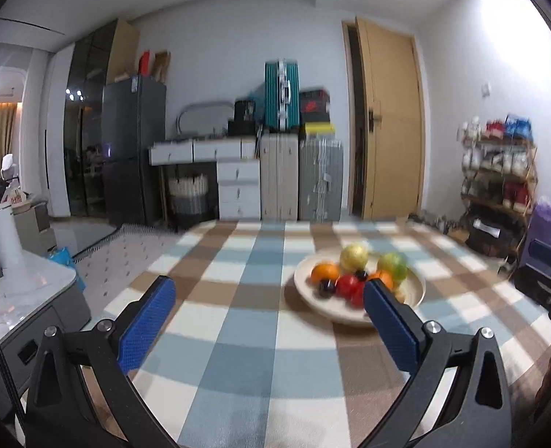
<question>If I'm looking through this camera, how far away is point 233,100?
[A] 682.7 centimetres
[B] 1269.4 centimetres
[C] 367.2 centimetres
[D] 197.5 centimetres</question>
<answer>D</answer>
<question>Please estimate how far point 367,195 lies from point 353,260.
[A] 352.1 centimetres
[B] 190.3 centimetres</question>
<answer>B</answer>
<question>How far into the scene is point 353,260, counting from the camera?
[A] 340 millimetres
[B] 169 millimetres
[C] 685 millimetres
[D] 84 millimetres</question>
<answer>A</answer>
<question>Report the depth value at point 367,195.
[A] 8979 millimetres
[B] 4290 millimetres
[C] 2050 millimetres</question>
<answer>C</answer>
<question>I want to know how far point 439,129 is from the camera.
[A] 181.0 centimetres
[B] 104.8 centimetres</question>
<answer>A</answer>
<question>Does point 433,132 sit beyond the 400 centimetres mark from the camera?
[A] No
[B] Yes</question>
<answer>A</answer>
